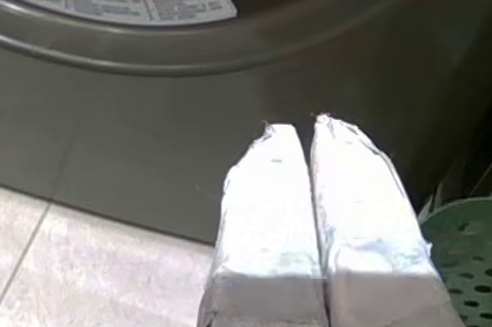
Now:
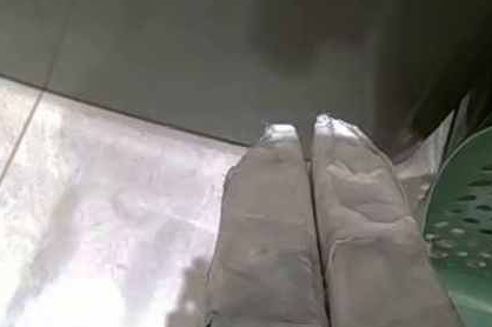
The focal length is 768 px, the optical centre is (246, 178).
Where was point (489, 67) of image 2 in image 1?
[449, 163]
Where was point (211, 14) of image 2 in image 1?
[205, 120]
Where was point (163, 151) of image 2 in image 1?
[160, 256]
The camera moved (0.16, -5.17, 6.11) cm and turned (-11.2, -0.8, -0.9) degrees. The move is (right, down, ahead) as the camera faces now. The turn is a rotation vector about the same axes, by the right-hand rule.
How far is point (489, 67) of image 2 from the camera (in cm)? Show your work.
Same point in image 1: (449, 163)
Lens distortion: small
With the camera's turn undone = (449, 163) rotated by (11.2, 0.8, 0.9) degrees = (467, 13)
Disparity in y = 13 - 67 = -54 px
Pixels from centre = 13 - 178 = -165 px
Depth = (focal length * move down - pixels from centre * move ahead) / disparity = (768 * (-5.17) - (-165) * 6.11) / (-54) = (-3970.56 - (-1008.15)) / (-54) = -2962.41 / (-54) = 54.9 cm
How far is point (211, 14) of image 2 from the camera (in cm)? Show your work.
Same point in image 1: (205, 120)
Lens distortion: small
With the camera's turn undone = (205, 120) rotated by (11.2, 0.8, 0.9) degrees = (217, -36)
Disparity in y = -36 - 14 = -50 px
Pixels from centre = -36 - 178 = -214 px
Depth = (focal length * move down - pixels from centre * move ahead) / disparity = (768 * (-5.17) - (-214) * 6.11) / (-50) = (-3970.56 - (-1307.54)) / (-50) = -2663.02 / (-50) = 53.3 cm
